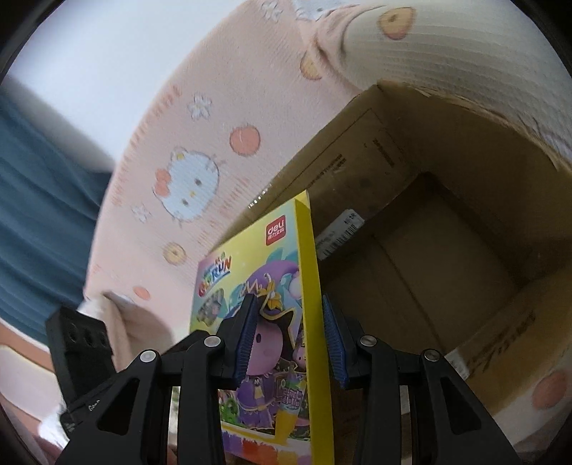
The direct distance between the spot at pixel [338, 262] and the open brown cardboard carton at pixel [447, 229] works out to 166 millimeters.
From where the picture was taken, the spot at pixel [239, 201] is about 460 millimeters away.
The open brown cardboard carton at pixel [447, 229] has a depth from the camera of 225 millimeters.
